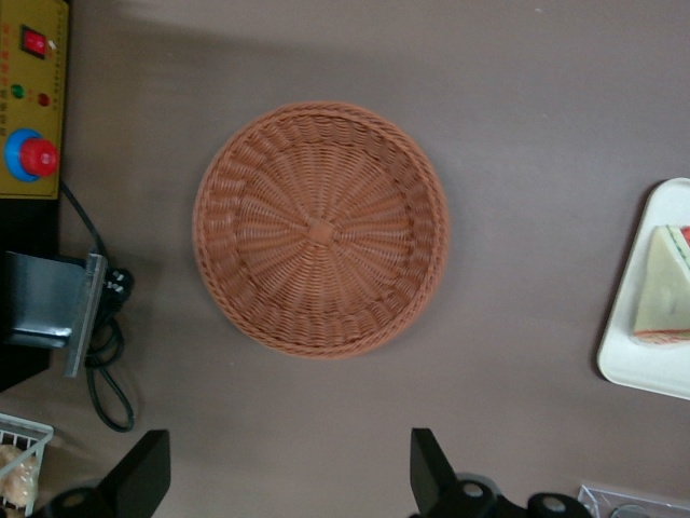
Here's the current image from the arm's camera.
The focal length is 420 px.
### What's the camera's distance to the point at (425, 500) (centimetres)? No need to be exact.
About 12 centimetres

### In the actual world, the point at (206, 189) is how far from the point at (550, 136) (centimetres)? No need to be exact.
About 42 centimetres

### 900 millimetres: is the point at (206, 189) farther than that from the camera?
No

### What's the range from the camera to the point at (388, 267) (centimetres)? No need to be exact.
About 52 centimetres

